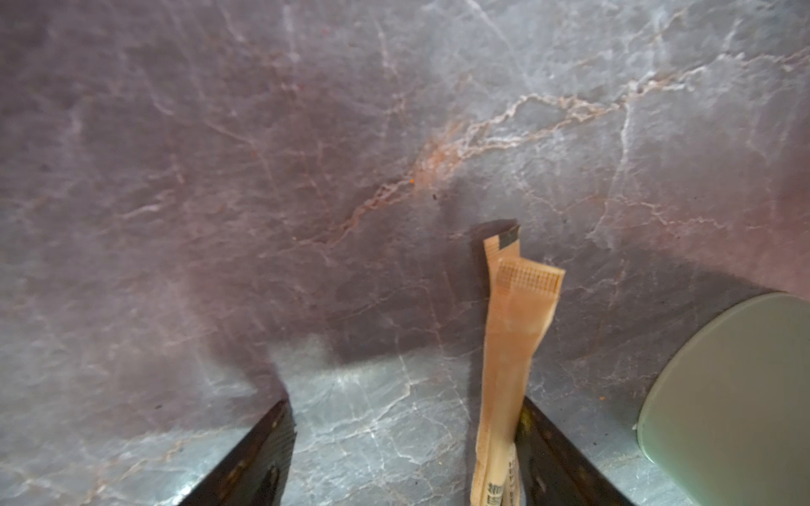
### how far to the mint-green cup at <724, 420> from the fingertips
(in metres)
roughly 0.128 metres

